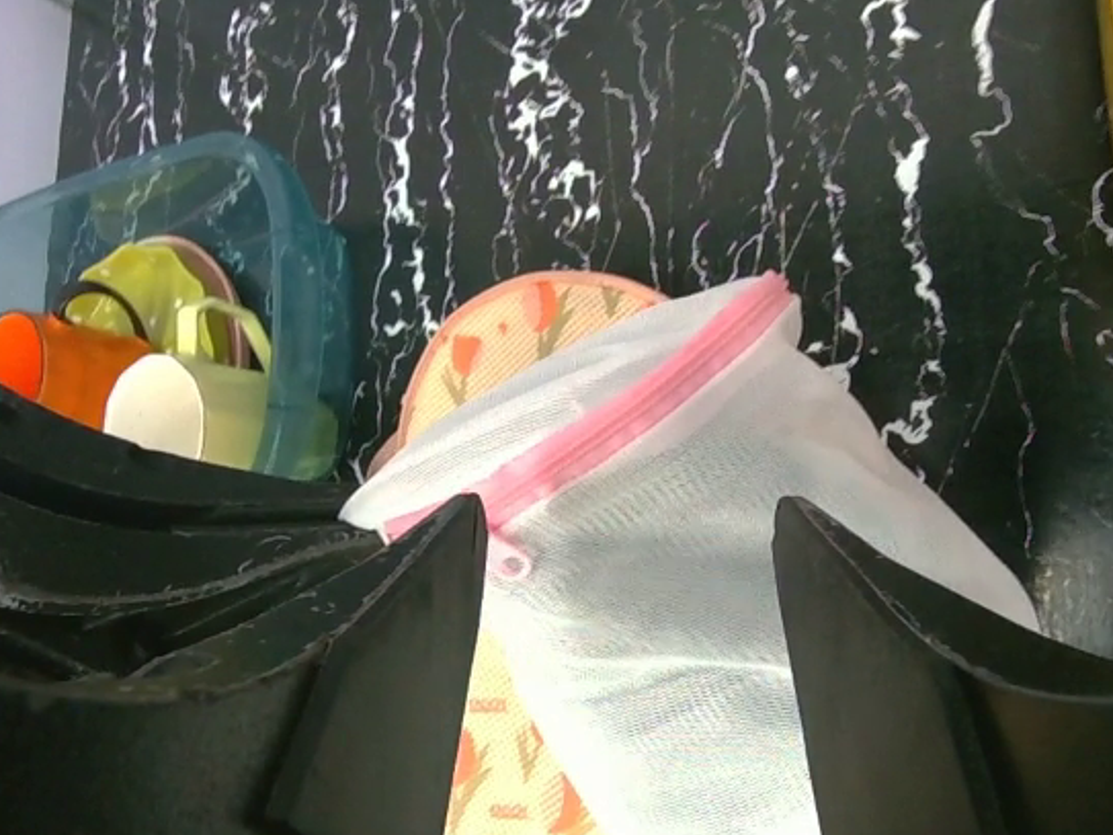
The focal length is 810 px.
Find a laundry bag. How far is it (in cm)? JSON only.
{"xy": [632, 462], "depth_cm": 19.5}
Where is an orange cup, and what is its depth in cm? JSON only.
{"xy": [54, 362], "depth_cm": 50.0}
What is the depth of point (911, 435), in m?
0.375
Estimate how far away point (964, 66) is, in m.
0.382
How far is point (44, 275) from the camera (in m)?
0.686
